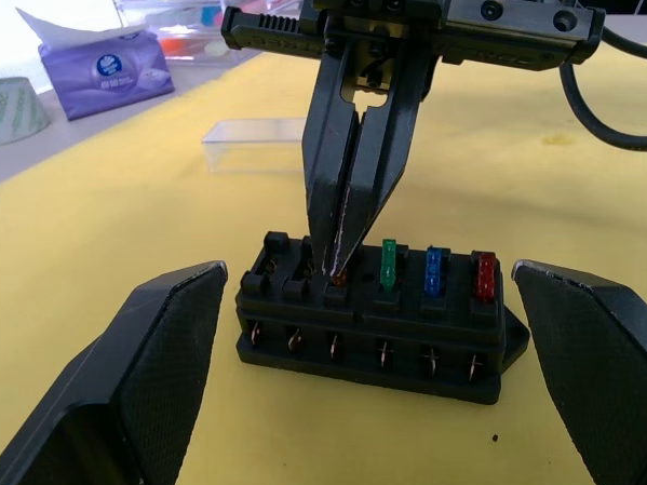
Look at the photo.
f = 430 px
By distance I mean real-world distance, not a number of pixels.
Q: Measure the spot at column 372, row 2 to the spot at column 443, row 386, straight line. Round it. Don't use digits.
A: twelve centimetres
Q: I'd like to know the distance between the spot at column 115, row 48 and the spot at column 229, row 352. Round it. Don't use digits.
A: forty-one centimetres
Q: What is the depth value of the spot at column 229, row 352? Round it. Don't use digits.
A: seventeen centimetres
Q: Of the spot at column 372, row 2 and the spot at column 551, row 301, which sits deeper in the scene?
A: the spot at column 372, row 2
